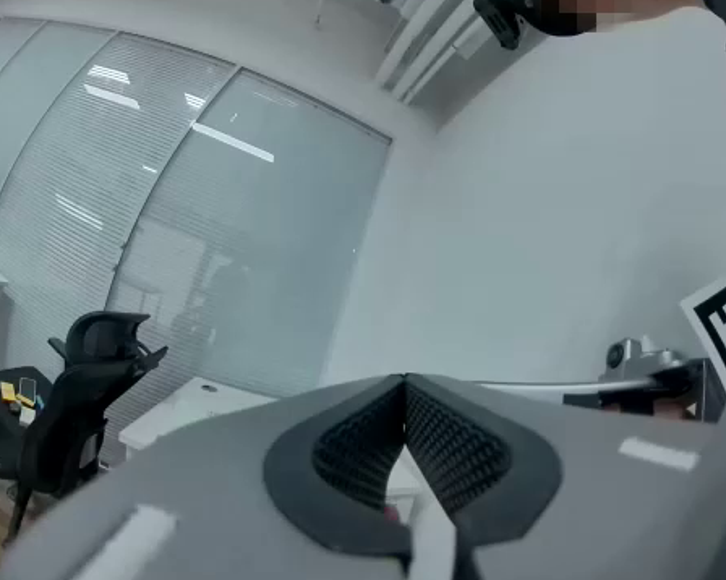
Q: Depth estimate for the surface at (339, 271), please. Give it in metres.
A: 1.273 metres
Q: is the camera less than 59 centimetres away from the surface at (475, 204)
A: no
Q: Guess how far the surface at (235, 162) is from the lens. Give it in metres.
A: 1.104 metres
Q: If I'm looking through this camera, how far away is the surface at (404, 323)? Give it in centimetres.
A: 115.7 centimetres
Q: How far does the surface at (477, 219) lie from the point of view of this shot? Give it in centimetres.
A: 91.5 centimetres
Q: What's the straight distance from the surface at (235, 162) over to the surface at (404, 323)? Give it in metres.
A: 1.166 metres
